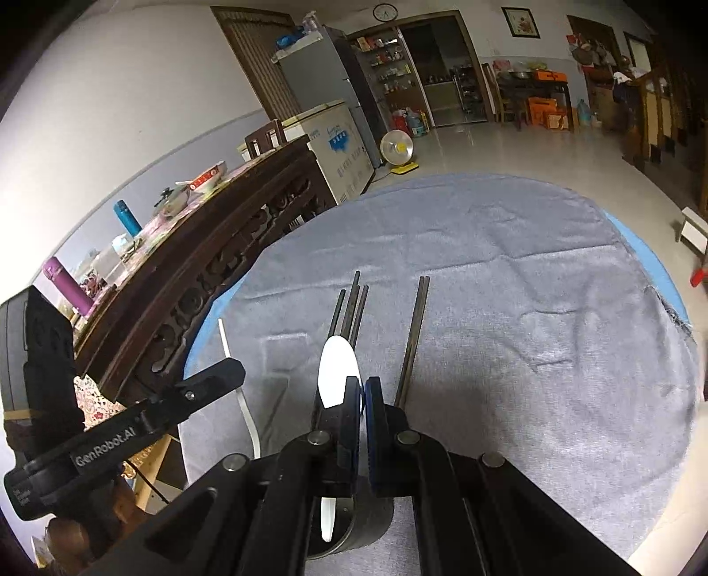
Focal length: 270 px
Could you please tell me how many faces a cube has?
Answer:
A cube has six faces.
What's the distance between the spot at x=282, y=422 and the tabletop at x=530, y=266?
Answer:
around 38.8 cm
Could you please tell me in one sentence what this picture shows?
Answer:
A black gripper is held over a round table with a grey cloth, near a dark cup holding a white spoon-like utensil and some dark chopsticks, in a home.
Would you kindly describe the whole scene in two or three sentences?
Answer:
A round table covered with a wrinkled grey cloth fills the middle of the view, with a black gripper and a dark container of utensils in the foreground. To the left is a dark carved wooden piece of furniture with bottles and bowls on top, with a large grey refrigerator further back. Behind the table, a shiny pale floor leads to a doorway, shelves and a small table with orange items around it.
Compare the spot at x=408, y=122 with the spot at x=582, y=320: which one is closer to the camera?
Answer:
the spot at x=582, y=320
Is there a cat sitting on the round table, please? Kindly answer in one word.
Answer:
No
Ranking the spot at x=328, y=457 and the tabletop at x=530, y=266 by distance from the camera, which comes out farther?
Answer:
the tabletop at x=530, y=266
